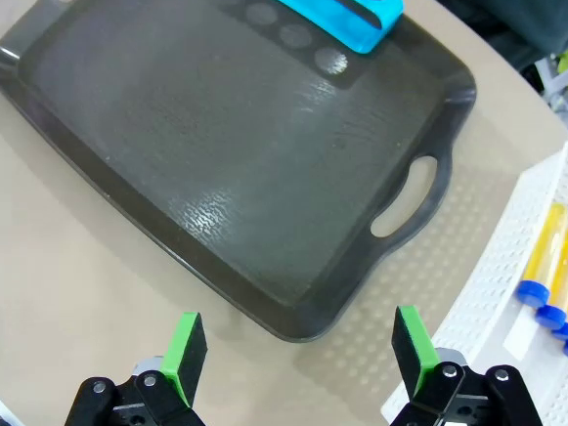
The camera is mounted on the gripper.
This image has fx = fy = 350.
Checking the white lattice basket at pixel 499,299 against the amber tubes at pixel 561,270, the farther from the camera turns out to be the amber tubes.
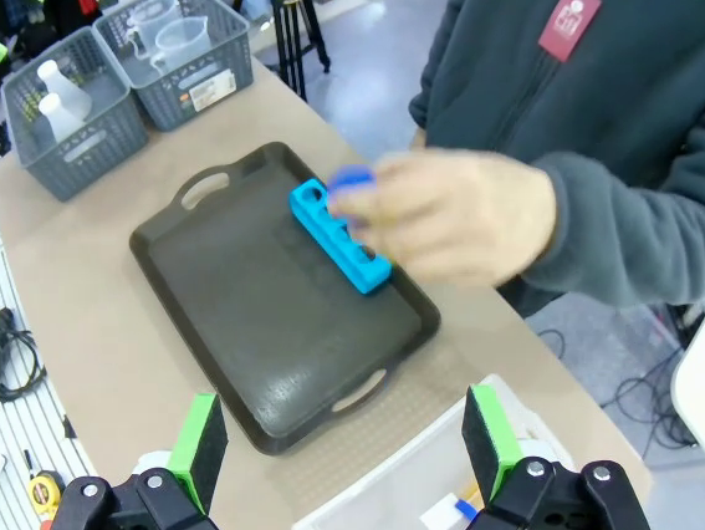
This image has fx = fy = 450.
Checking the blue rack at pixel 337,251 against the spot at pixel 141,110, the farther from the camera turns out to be the spot at pixel 141,110.
